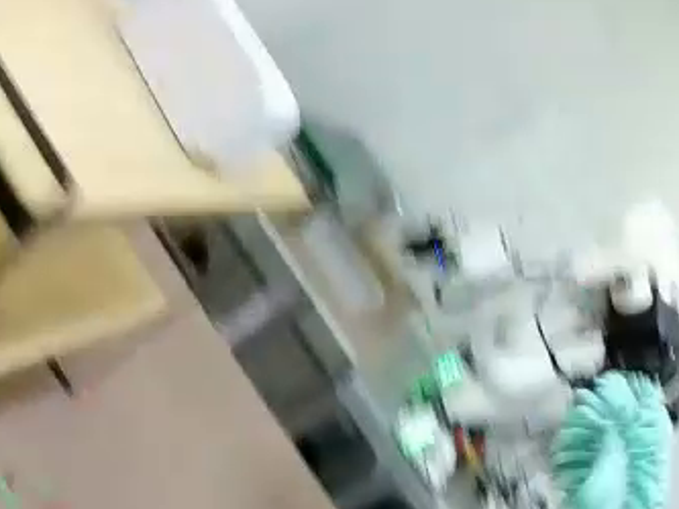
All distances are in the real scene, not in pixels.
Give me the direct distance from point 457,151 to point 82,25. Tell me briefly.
Somewhere around 3.06 m.
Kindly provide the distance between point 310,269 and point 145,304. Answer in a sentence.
It comes to 1.37 m.
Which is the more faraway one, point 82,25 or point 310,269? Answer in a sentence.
I'd go with point 310,269.
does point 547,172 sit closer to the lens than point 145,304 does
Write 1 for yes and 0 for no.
0
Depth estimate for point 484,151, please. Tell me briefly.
About 3.38 m.
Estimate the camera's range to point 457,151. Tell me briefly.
Roughly 3.41 m from the viewpoint.
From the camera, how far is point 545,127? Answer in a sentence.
It's roughly 3.30 m from the lens.
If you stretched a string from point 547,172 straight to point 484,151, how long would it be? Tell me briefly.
Estimated: 0.31 m.
